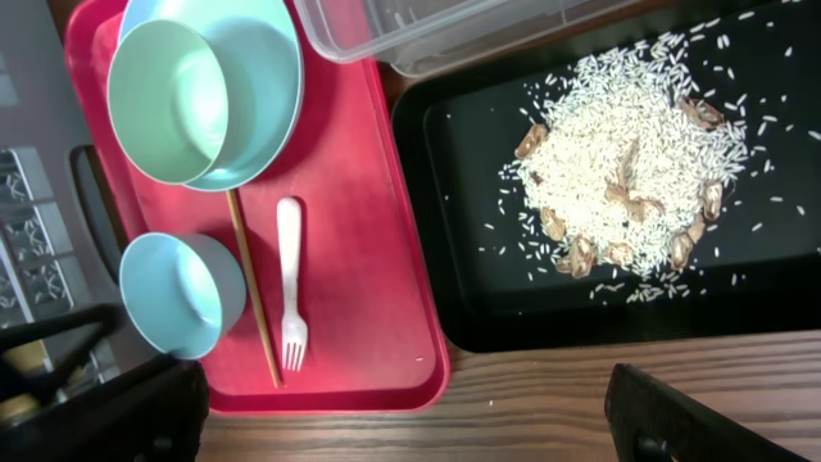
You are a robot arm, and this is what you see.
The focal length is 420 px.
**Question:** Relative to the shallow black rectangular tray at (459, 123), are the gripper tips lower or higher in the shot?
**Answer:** lower

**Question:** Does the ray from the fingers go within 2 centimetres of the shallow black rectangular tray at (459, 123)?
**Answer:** no

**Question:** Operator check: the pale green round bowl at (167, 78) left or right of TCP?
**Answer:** left

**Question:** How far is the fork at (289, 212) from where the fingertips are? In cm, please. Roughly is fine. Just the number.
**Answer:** 28

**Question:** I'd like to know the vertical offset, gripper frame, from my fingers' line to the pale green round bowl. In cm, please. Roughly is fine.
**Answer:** 4 up

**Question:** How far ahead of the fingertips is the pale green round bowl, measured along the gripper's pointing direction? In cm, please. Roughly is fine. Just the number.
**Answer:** 30

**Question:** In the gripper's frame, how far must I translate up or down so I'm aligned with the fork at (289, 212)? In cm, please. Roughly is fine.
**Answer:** 6 down

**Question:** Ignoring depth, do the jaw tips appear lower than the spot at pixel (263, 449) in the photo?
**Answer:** no

